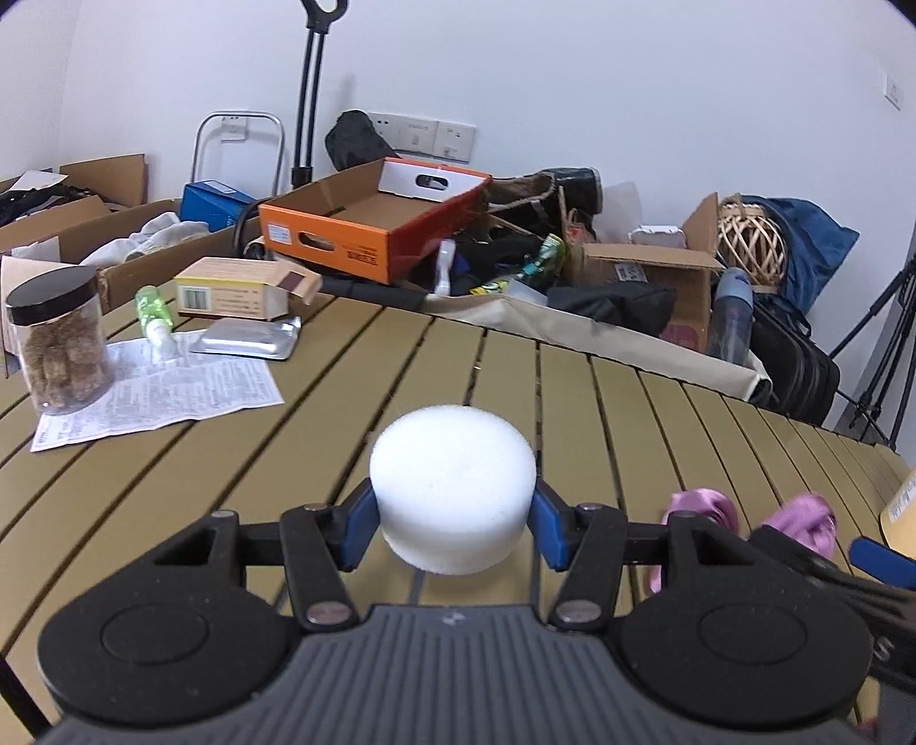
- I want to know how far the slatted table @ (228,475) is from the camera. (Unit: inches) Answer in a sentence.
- The slatted table @ (228,475) is at a depth of 9.1 in.
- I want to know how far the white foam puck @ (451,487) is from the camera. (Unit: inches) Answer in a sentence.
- The white foam puck @ (451,487) is at a depth of 4.9 in.
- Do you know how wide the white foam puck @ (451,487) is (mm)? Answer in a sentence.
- To grasp the white foam puck @ (451,487), the gripper must open about 51 mm.
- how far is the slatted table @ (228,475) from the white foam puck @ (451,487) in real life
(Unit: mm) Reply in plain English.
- Straight-line distance, the white foam puck @ (451,487) to the slatted table @ (228,475): 176 mm.
